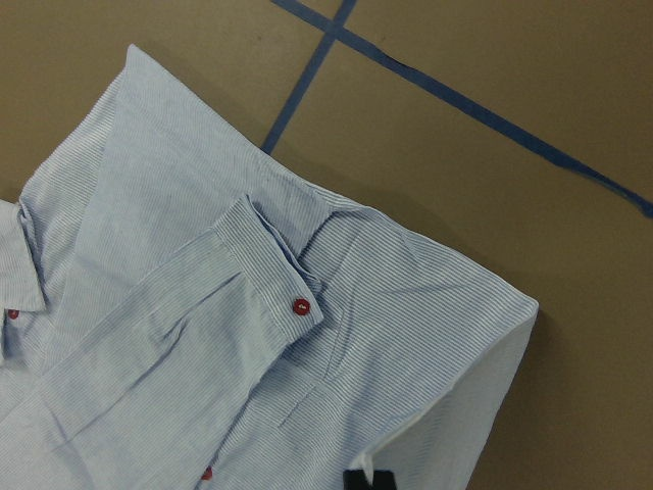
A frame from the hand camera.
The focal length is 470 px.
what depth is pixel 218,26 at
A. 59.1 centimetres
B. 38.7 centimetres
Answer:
B
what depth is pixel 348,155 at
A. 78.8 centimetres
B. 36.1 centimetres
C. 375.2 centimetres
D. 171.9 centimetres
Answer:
B
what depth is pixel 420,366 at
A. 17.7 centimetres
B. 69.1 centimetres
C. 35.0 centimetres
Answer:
C
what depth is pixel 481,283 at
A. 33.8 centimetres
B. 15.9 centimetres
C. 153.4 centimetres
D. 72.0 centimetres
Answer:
A
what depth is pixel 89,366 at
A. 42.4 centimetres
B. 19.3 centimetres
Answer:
A
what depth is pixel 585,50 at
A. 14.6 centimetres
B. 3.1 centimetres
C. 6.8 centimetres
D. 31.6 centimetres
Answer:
D
